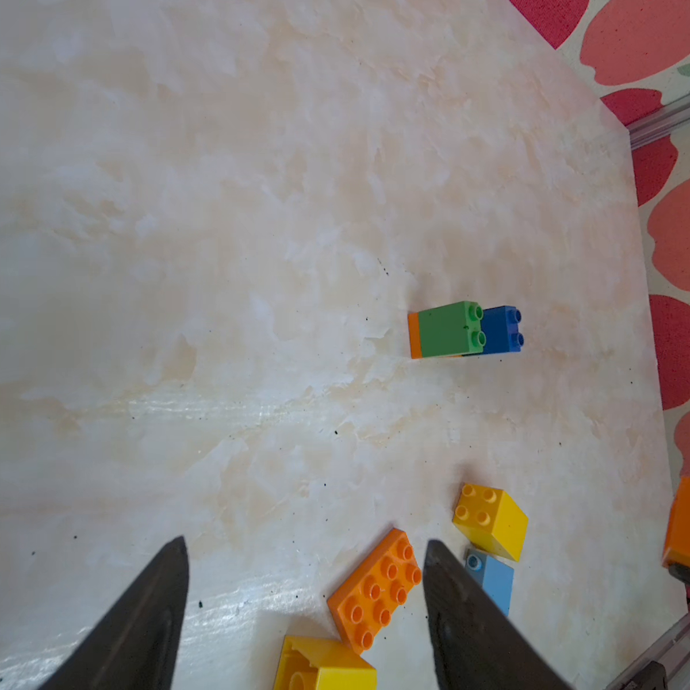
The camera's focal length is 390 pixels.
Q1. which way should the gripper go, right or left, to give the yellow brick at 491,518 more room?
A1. left

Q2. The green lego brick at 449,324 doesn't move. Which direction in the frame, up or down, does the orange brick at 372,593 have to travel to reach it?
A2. up

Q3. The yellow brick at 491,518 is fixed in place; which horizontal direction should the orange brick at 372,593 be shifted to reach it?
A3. right

